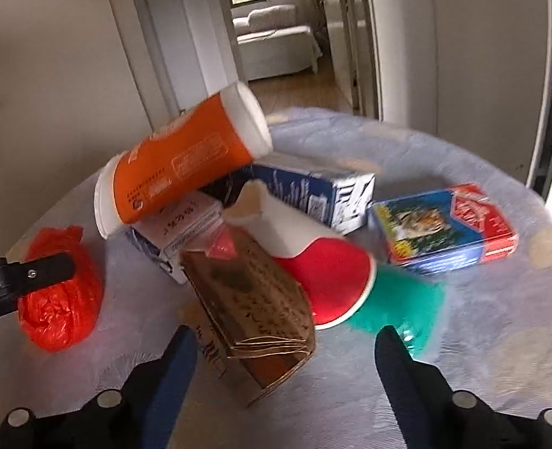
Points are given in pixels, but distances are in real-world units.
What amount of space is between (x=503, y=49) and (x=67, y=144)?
3.192ft

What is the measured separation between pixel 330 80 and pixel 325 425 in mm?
3411

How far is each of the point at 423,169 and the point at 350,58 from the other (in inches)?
90.31

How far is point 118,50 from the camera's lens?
2.860 ft

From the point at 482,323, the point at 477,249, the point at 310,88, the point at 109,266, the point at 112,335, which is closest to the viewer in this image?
the point at 482,323

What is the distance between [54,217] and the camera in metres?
0.365

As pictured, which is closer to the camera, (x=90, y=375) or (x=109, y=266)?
(x=90, y=375)

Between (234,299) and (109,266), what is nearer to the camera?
(234,299)

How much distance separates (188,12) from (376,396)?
7.579 feet

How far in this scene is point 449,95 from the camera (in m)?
0.828

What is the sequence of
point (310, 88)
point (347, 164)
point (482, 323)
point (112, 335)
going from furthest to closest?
point (310, 88)
point (347, 164)
point (112, 335)
point (482, 323)

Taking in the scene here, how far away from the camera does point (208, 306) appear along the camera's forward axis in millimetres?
150

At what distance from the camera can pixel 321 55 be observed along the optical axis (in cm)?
343.8

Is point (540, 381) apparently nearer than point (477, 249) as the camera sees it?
Yes

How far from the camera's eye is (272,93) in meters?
3.124

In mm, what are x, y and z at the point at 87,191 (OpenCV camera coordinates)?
(-249, -48, 392)

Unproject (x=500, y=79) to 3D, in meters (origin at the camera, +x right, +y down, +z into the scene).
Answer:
(0.442, -0.302, 0.515)

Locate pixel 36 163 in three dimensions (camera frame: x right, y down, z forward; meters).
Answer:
(-0.526, -0.144, 0.589)

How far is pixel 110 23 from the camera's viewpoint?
2.675 ft

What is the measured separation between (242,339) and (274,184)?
11.3 cm

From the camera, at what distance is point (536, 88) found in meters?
0.392

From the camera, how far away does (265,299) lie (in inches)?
5.80

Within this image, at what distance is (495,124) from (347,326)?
2.114 feet
